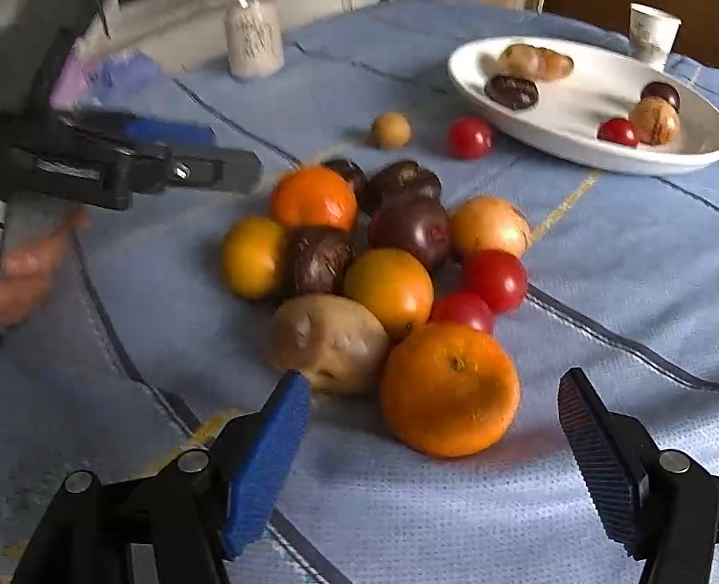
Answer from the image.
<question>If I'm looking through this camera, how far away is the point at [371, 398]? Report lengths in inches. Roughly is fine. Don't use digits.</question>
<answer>Six inches</answer>
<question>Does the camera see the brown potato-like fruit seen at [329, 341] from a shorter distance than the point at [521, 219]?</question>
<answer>Yes</answer>
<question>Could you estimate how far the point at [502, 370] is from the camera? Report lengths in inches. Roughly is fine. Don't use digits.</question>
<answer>Five inches</answer>
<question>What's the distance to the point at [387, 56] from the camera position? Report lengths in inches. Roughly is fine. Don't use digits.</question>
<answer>Eighteen inches</answer>
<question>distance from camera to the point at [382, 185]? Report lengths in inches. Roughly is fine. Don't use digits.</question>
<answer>Ten inches</answer>
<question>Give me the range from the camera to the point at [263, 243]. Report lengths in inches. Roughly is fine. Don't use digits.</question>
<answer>Seven inches</answer>
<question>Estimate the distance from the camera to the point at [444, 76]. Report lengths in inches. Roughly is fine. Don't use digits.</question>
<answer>Sixteen inches</answer>
